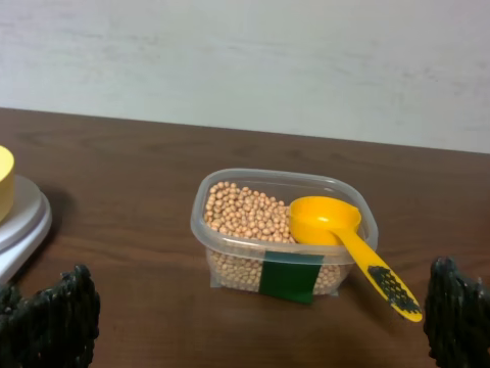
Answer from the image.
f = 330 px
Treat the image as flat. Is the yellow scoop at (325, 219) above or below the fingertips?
Above
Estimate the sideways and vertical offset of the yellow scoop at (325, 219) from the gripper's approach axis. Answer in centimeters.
6.2 cm right, 8.5 cm down
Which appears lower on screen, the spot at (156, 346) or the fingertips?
The spot at (156, 346)
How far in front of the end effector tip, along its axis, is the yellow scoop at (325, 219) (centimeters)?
Around 18.9 cm
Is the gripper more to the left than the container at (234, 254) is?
No
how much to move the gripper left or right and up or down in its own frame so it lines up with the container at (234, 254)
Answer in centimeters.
1.7 cm left, 8.4 cm down
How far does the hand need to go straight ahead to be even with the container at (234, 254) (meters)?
Around 0.137 m
